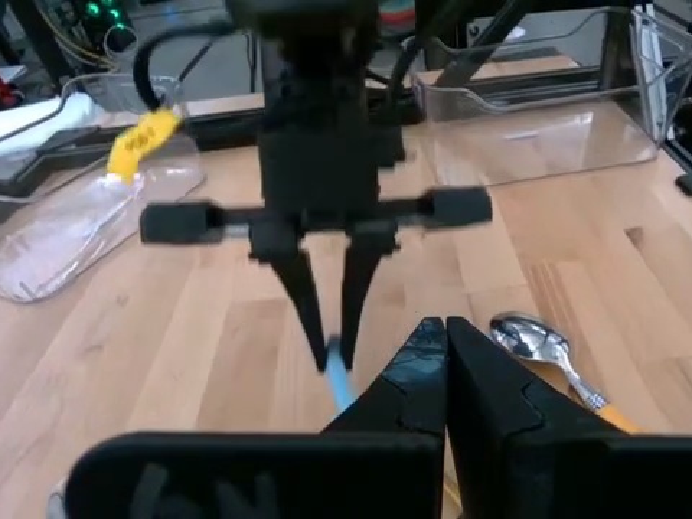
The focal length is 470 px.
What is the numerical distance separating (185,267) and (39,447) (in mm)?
175

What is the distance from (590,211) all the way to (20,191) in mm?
638

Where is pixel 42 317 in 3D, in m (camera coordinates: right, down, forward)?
(-0.257, 0.050, 0.424)

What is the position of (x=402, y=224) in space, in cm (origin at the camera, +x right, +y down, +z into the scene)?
(3.2, -2.0, 25.8)

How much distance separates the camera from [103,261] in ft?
1.558

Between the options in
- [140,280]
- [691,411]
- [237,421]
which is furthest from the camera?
[140,280]

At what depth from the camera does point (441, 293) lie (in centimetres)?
35.5

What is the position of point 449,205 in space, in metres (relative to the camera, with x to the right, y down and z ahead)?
(0.056, -0.029, 0.247)

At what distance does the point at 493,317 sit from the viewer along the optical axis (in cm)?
32.4

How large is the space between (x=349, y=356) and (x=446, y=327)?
0.172 metres

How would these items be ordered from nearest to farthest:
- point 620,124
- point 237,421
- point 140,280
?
point 237,421, point 140,280, point 620,124

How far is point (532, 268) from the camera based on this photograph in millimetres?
355

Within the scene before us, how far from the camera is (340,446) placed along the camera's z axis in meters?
0.035

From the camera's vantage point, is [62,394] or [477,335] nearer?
[477,335]

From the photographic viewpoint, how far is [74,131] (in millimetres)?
686

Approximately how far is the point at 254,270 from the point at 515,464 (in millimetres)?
380

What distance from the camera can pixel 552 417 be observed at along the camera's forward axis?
0.059m

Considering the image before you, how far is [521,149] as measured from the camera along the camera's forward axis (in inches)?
19.05

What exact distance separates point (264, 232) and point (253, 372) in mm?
130

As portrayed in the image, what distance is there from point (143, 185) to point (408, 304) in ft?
1.219

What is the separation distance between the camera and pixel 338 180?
210mm

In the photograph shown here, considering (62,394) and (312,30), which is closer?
(312,30)

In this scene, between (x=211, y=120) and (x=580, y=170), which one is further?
(x=211, y=120)
